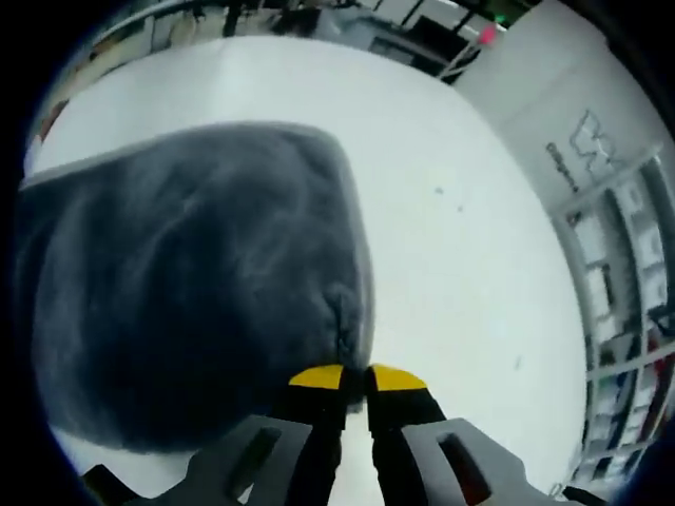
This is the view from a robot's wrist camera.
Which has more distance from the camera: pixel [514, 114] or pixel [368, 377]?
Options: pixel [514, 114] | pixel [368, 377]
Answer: pixel [514, 114]
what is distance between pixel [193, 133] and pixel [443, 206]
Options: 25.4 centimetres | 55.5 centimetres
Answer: 25.4 centimetres
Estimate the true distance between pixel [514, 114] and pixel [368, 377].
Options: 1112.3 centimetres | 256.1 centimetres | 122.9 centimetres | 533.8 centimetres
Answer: 256.1 centimetres
